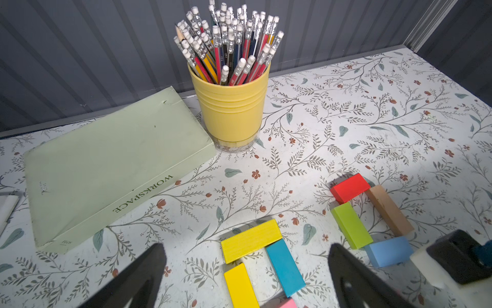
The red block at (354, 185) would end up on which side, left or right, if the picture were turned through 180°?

Left

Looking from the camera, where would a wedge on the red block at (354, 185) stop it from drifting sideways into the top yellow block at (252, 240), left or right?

Left

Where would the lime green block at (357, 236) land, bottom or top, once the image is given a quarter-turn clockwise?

Bottom

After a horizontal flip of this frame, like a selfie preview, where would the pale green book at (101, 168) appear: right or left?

Right

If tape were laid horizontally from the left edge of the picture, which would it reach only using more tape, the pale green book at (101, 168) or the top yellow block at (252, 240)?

The top yellow block

